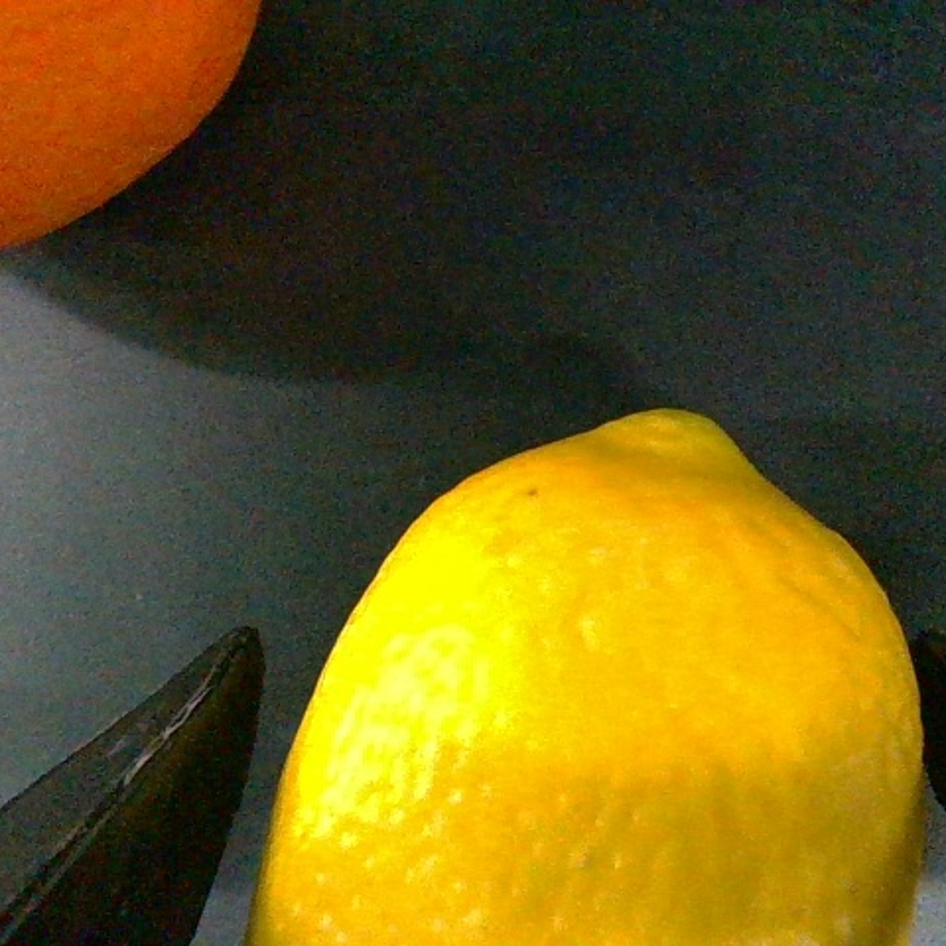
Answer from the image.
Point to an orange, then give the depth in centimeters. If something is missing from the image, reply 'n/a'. x=42, y=101, 8.0 cm
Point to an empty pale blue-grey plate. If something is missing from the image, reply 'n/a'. n/a
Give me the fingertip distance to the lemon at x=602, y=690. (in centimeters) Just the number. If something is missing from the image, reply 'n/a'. 3.8
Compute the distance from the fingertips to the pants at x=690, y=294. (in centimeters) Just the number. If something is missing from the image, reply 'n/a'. n/a
